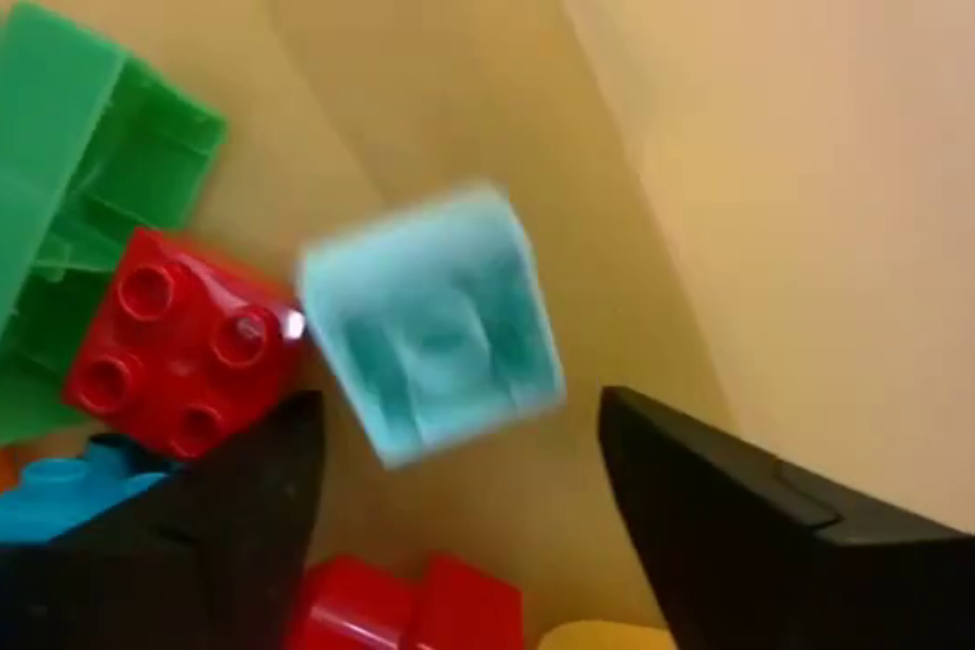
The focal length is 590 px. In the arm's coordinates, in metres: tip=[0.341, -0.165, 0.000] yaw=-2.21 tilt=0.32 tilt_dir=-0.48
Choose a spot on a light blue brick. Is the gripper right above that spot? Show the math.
Light blue brick: pixel (432, 325)
Spot straight below the gripper: (476, 424)
Error right in the image: about -0.007 m
Error up in the image: about 0.019 m
Image right, in the arm's axes = (cos(yaw), sin(yaw)) = (cos(-2.21), sin(-2.21)) = (-0.597, -0.803)
Image up, in the arm's axes = (-sin(yaw), cos(yaw)) = (0.803, -0.597)
Move = error right * image right + error up * image up = -0.007 * (-0.597, -0.803) + 0.019 * (0.803, -0.597) = (0.019, -0.006) m
Target = tip + move = (0.341, -0.165) + (0.019, -0.006) = (0.360, -0.171) m
Length of the move = sqrt(0.019^2 + (-0.006)^2) = 0.01992 m
Lined up (within 0.02 m)? 0.01992 < 0.02, so yes
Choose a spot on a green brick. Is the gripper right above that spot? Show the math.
Green brick: pixel (8, 235)
Spot straight below the gripper: (476, 424)
Error right in the image: about -0.066 m
Error up in the image: about 0.032 m
Image right, in the arm's axes = (cos(yaw), sin(yaw)) = (cos(-2.21), sin(-2.21)) = (-0.597, -0.803)
Image up, in the arm's axes = (-sin(yaw), cos(yaw)) = (0.803, -0.597)
Move = error right * image right + error up * image up = -0.066 * (-0.597, -0.803) + 0.032 * (0.803, -0.597) = (0.065, 0.034) m
Target = tip + move = (0.341, -0.165) + (0.065, 0.034) = (0.406, -0.131) m
Length of the move = sqrt(0.065^2 + 0.034^2) = 0.073 m
Lined up (within 0.02 m)? 0.073 >= 0.02, so no
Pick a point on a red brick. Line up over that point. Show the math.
Red brick: pixel (179, 362)
Spot straight below the gripper: (476, 424)
Error right in the image: about -0.047 m
Error up in the image: about 0.013 m
Image right, in the arm's axes = (cos(yaw), sin(yaw)) = (cos(-2.21), sin(-2.21)) = (-0.597, -0.803)
Image up, in the arm's axes = (-sin(yaw), cos(yaw)) = (0.803, -0.597)
Move = error right * image right + error up * image up = -0.047 * (-0.597, -0.803) + 0.013 * (0.803, -0.597) = (0.038, 0.030) m
Target = tip + move = (0.341, -0.165) + (0.038, 0.030) = (0.379, -0.135) m
Length of the move = sqrt(0.038^2 + 0.030^2) = 0.048 m
Lined up before the move (within 0.02 m)? 0.048 >= 0.02, so no
